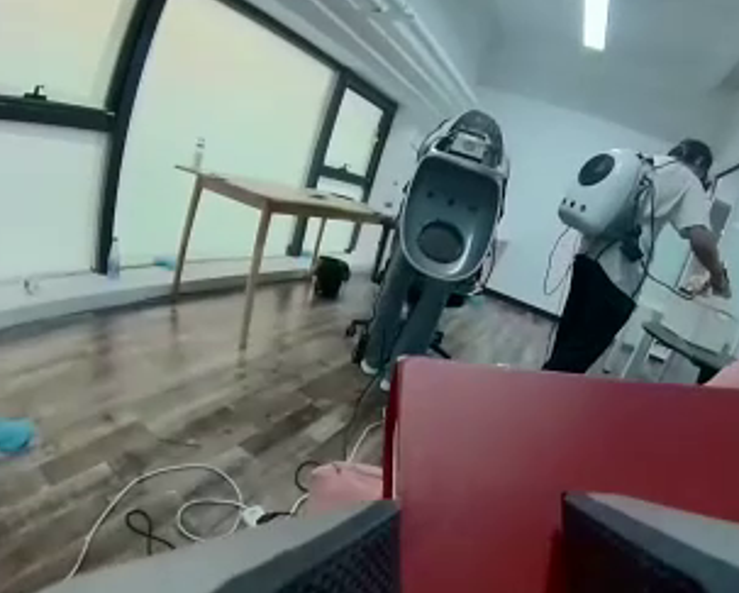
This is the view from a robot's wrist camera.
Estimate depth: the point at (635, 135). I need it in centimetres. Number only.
314
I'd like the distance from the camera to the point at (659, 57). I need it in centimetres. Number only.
274
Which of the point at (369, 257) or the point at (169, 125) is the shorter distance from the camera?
point at (169, 125)
